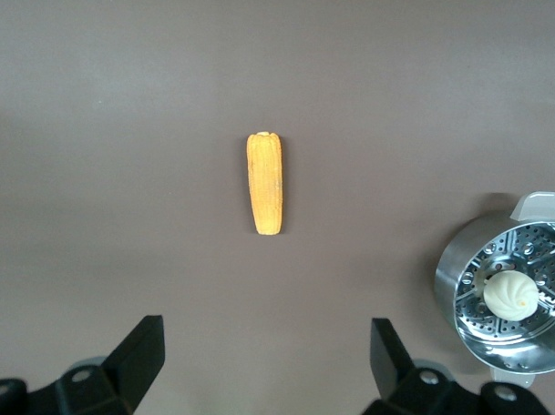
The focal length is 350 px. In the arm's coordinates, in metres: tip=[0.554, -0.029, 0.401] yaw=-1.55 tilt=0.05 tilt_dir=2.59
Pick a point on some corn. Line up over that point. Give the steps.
Corn: pixel (266, 195)
Spot straight below the gripper: (290, 196)
Offset right in the picture ≈ -0.035 m
Offset up in the picture ≈ 0.008 m
Picture right, in the arm's axes = (cos(yaw), sin(yaw)) = (cos(-1.55), sin(-1.55)) = (0.021, -1.000)
Picture up, in the arm's axes = (-sin(yaw), cos(yaw)) = (1.000, 0.021)
Move = offset right × picture right + offset up × picture up = -0.035 × (0.021, -1.000) + 0.008 × (1.000, 0.021) = (0.007, 0.035) m
New position = tip + move = (0.554, -0.029) + (0.007, 0.035) = (0.561, 0.006) m
Length of the move = √(0.007² + 0.035²) = 0.036 m
Lined up before the move (within 0.02 m)? 0.036 ≥ 0.02, so no
